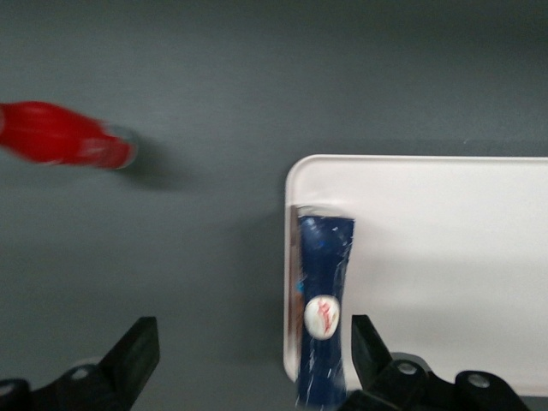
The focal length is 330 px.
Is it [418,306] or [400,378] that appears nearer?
[400,378]

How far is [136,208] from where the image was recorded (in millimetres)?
367

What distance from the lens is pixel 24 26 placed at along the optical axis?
1.125 ft

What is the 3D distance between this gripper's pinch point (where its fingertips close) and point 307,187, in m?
0.212

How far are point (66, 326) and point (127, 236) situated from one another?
133 millimetres

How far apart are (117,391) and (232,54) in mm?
323

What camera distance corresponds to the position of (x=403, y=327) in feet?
1.235

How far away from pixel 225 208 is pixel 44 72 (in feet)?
0.776

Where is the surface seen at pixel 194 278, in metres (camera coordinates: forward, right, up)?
(0.378, -0.093, -0.078)

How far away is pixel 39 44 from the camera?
0.344m

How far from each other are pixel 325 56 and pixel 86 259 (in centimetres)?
34.5

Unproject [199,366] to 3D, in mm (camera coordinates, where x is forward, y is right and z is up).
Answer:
(395, -91, -187)

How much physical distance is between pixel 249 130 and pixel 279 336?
0.772 feet

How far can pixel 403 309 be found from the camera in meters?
0.373

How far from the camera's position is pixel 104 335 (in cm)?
38.7

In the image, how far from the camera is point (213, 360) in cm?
39.3

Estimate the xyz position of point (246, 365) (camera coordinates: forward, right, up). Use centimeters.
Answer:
(39.3, -3.6, -18.4)

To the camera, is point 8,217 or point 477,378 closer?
point 477,378

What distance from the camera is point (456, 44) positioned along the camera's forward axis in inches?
13.38

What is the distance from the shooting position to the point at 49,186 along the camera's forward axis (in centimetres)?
36.4

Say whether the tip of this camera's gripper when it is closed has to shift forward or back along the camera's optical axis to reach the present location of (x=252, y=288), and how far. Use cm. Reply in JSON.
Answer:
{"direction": "forward", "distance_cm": 21.4}

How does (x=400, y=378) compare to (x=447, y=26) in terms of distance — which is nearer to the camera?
(x=400, y=378)

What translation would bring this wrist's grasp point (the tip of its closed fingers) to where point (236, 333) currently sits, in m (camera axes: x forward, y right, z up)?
(0.224, -0.034, -0.092)

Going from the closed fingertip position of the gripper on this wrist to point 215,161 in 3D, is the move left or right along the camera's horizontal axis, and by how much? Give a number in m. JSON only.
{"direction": "left", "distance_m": 0.054}

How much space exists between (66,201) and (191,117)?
0.555 ft
